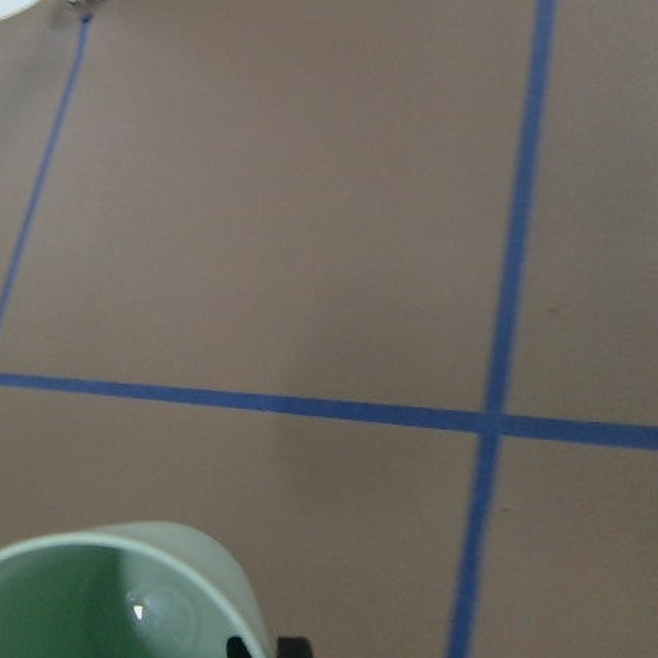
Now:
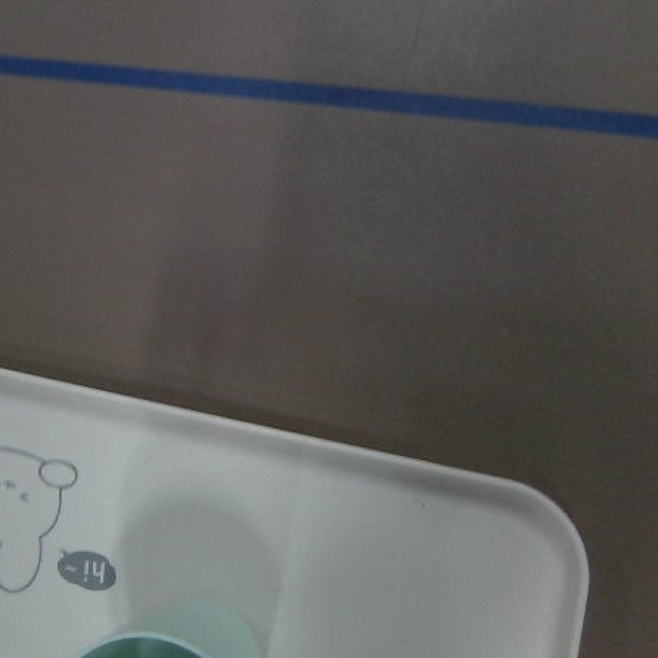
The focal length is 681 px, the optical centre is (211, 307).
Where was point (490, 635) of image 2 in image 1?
out of view
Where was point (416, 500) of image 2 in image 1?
out of view
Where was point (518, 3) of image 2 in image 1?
out of view
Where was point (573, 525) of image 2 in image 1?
out of view
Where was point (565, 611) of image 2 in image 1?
out of view
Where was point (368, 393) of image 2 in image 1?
out of view
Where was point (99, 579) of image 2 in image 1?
out of view
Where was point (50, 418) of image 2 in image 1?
out of view
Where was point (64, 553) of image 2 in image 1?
out of view
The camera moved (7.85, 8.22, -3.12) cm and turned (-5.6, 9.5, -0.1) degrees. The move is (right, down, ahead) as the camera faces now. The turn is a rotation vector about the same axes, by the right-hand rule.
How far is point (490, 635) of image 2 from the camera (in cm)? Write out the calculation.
In image 1: out of view, so can't triangulate
Estimated depth ≈ 28.0 cm
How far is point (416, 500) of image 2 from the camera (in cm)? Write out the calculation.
In image 1: out of view, so can't triangulate
Estimated depth ≈ 29.2 cm
